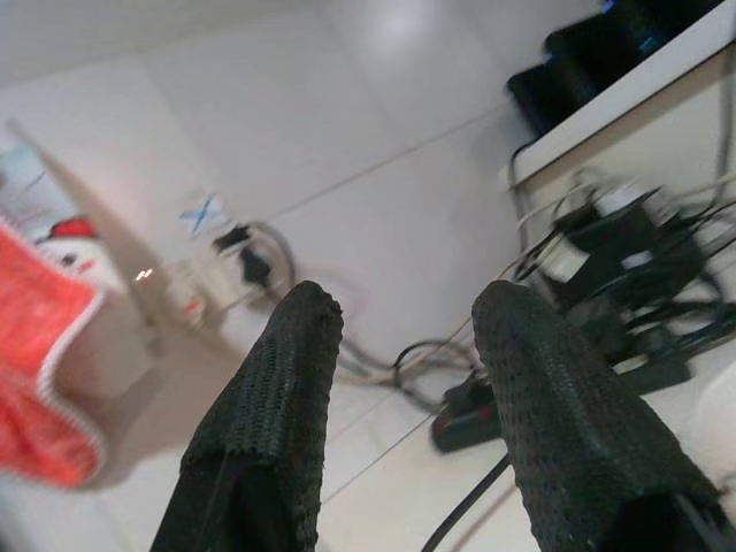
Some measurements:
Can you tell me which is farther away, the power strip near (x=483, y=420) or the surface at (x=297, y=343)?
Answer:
The power strip near (x=483, y=420).
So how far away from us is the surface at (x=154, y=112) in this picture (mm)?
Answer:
About 630 mm.
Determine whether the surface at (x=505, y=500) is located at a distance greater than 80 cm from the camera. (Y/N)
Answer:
N.
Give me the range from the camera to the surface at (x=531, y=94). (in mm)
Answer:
About 761 mm.
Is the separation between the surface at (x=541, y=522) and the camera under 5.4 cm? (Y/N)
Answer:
N.
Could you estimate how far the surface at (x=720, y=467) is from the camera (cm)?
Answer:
About 19.6 cm.
